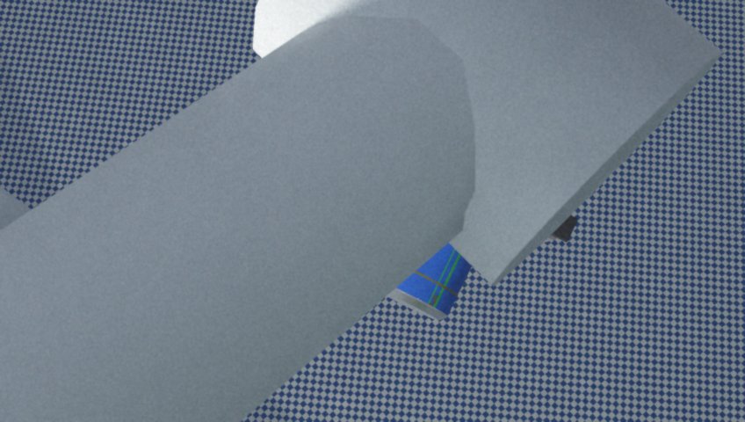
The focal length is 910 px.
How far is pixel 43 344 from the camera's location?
196 millimetres

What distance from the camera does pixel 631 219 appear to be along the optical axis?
1.691 metres

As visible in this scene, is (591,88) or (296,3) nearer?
(591,88)

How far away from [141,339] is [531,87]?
11.8cm

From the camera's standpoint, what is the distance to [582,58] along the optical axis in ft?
0.791

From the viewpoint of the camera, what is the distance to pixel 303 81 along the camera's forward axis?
238mm

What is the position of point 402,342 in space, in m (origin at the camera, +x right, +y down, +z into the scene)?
(0.054, 0.234, 1.629)

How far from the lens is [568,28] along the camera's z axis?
243 millimetres

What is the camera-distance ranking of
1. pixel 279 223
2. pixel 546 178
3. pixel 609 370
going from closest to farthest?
pixel 279 223 → pixel 546 178 → pixel 609 370

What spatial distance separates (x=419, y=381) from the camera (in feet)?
5.287

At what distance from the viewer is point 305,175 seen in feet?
0.733

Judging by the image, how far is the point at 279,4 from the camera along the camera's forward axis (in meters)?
0.269

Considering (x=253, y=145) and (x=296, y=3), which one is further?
(x=296, y=3)

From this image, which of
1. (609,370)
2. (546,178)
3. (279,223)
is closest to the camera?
(279,223)

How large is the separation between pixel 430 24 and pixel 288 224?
0.071m

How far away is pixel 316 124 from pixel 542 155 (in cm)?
6.0

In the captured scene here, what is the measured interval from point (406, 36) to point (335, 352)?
141.2cm

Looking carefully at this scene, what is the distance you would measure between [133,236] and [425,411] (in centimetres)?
143.8

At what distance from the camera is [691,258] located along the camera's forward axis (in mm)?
1672

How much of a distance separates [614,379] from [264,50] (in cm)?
144.5

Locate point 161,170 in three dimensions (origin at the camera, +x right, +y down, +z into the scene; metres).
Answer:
(-0.051, -0.010, 0.222)

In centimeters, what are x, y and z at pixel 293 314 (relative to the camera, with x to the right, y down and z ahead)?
(-1.9, 2.5, 22.4)
